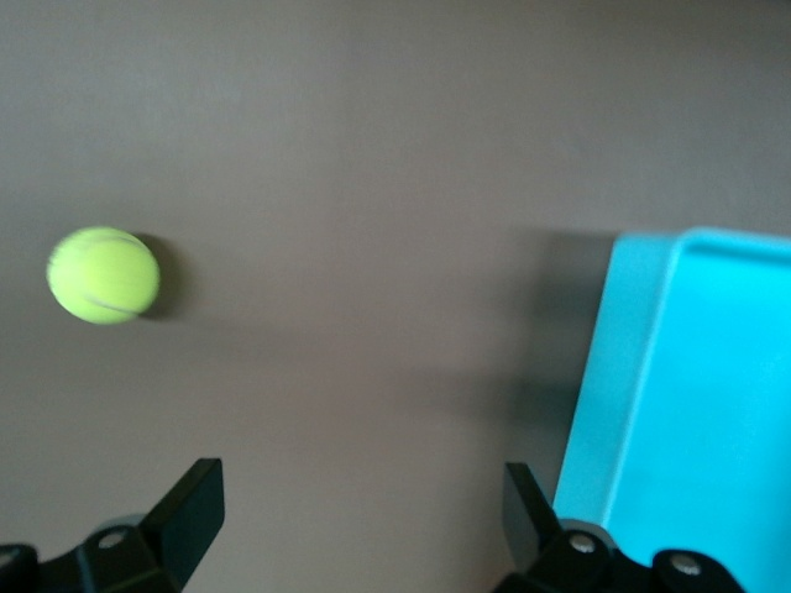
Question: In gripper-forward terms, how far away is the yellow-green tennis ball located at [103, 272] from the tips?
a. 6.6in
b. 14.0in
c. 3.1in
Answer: a

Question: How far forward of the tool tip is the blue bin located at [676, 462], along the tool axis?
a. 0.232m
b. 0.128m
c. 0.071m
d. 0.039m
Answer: a

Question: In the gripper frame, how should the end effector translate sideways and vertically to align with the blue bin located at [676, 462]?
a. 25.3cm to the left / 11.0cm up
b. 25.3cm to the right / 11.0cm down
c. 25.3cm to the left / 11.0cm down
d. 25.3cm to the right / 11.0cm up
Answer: b

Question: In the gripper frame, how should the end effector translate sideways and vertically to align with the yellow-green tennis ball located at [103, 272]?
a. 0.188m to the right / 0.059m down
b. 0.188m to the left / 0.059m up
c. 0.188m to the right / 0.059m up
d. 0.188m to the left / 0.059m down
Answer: b

